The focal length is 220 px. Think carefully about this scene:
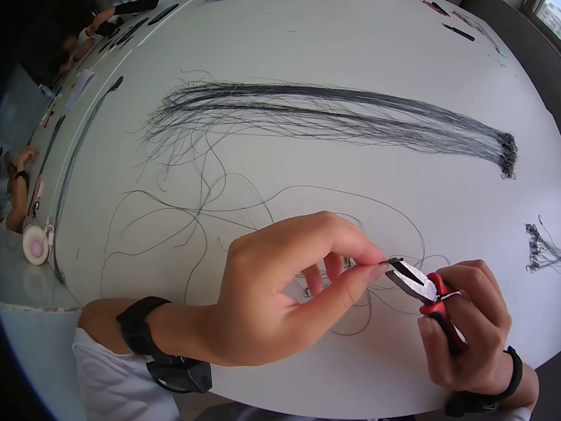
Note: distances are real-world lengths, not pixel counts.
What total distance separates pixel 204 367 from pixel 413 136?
313 millimetres

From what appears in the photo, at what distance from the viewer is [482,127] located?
0.588 feet

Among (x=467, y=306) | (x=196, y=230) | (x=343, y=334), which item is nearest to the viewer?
(x=467, y=306)

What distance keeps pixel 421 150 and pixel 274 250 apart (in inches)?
7.72

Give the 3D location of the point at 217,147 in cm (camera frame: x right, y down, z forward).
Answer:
(-6.9, -6.7, 22.0)

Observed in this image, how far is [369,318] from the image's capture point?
15.9 centimetres

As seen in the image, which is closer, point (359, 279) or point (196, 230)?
point (359, 279)

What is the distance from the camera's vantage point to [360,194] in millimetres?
187

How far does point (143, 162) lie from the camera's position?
23.5cm

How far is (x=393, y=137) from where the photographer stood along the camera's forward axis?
19.4 centimetres

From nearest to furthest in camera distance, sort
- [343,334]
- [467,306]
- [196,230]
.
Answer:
1. [467,306]
2. [343,334]
3. [196,230]

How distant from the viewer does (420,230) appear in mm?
169

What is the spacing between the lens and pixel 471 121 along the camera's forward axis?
18.4 cm

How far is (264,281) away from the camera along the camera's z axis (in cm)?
8.5

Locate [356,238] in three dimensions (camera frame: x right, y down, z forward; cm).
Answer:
(3.4, 1.3, 9.3)

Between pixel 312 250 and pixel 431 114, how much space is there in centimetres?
23.9

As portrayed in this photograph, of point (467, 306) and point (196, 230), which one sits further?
point (196, 230)

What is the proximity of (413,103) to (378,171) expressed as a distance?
0.377 ft

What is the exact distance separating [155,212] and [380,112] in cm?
27.3

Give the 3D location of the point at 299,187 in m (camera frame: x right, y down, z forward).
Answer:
(0.017, -0.021, 0.197)

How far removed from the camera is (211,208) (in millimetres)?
204

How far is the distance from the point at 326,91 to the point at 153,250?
260 mm
